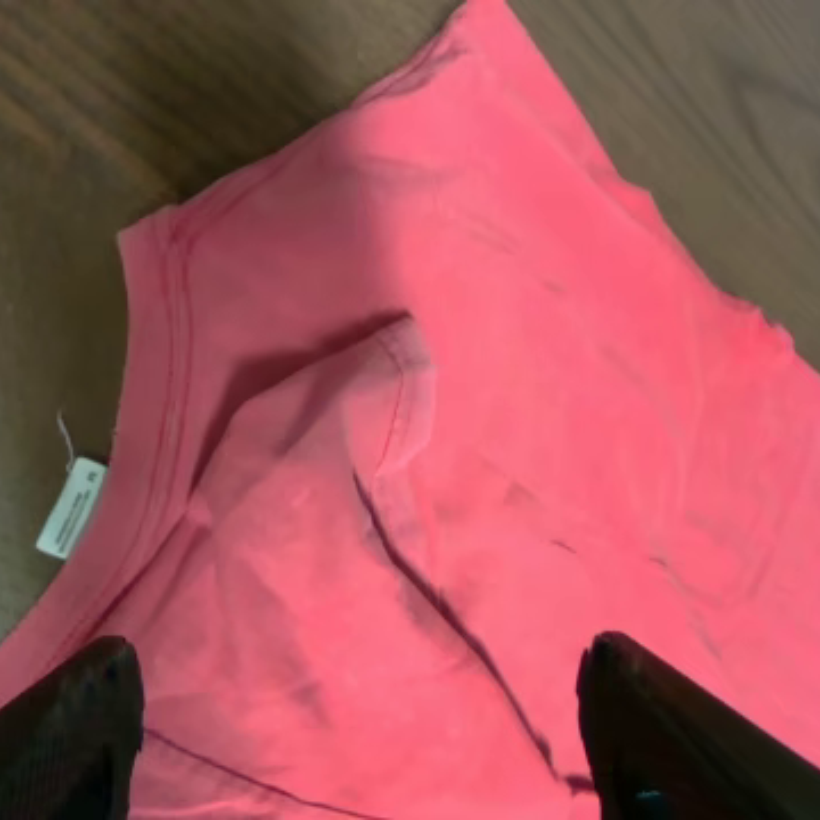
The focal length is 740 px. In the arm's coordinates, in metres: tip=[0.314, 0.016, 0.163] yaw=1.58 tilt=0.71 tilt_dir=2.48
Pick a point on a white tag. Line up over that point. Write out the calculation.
White tag: at (55, 543)
Going straight down, the gripper lands at: (116, 547)
Offset right in the picture ≈ -0.019 m
Offset up in the picture ≈ 0.002 m
Picture right, in the arm's axes = (cos(yaw), sin(yaw)) = (cos(1.58), sin(1.58)) = (-0.009, 1.000)
Picture up, in the arm's axes = (-sin(yaw), cos(yaw)) = (-1.000, -0.009)
Move = offset right * picture right + offset up * picture up = -0.019 * (-0.009, 1.000) + 0.002 * (-1.000, -0.009) = (-0.002, -0.019) m
New position = tip + move = (0.314, 0.016) + (-0.002, -0.019) = (0.312, -0.003) m
Distance to move = sqrt((-0.002)^2 + (-0.019)^2) = 0.019 m
Already lined up (within 0.02 m)? 0.019 < 0.02, so yes
